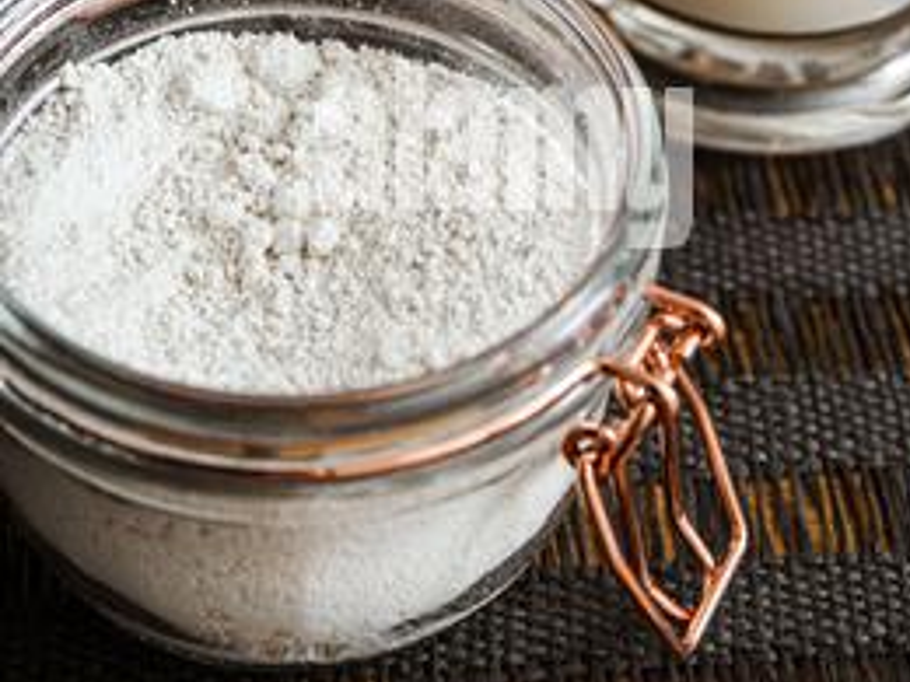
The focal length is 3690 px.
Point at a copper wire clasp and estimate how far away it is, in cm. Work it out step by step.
Pixel: (617, 449)
Edge pixels: (652, 288), (680, 655)
Apparent size = sqrt((680 - 652)^2 + (655 - 288)^2) = 368 px
Real size: about 5.2 cm
Distance = focal length * real size / apparent size = 3690 * 5.2 / 368 = 52.1 cm
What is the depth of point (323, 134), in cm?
53.7
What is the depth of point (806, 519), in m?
0.566
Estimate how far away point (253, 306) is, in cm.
51.6
